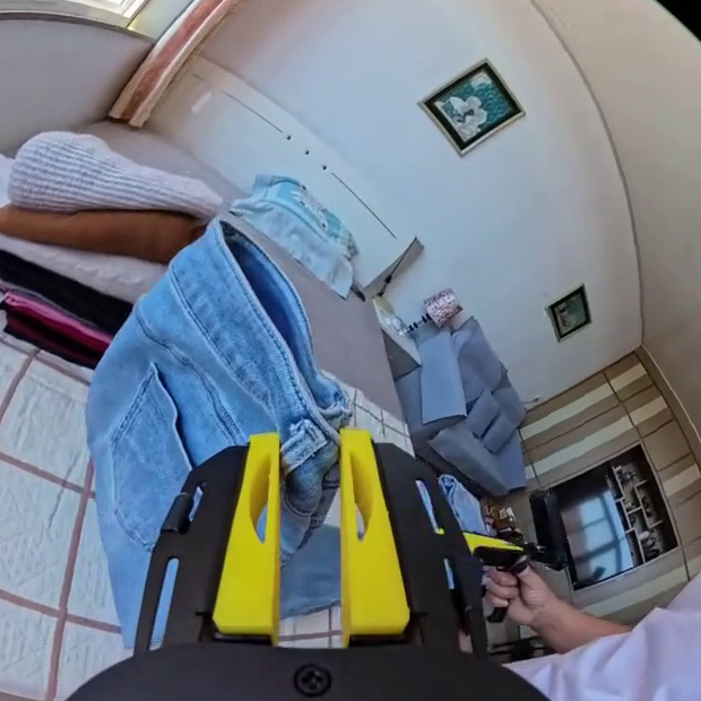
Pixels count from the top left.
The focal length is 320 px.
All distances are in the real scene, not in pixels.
distance the point at 129,182 and the point at 557,475 -> The distance is about 16.9 ft.
i need the depth for the point at 301,277 -> I'd estimate 6.0 ft.
Range to the point at 557,475? -> Around 12.6 ft.
In this picture, how far from the camera is the point at 357,162? -> It's 7.4 ft away.
How far is the point at 502,481 from where the picture was taken? -> 12.1 ft from the camera.
Which one is closer up, the point at 129,182 or the point at 421,345? -> The point at 129,182 is nearer the lens.
Can you tell how far the point at 519,365 is from the camera? -> The camera is 12.9 ft from the point at 519,365.
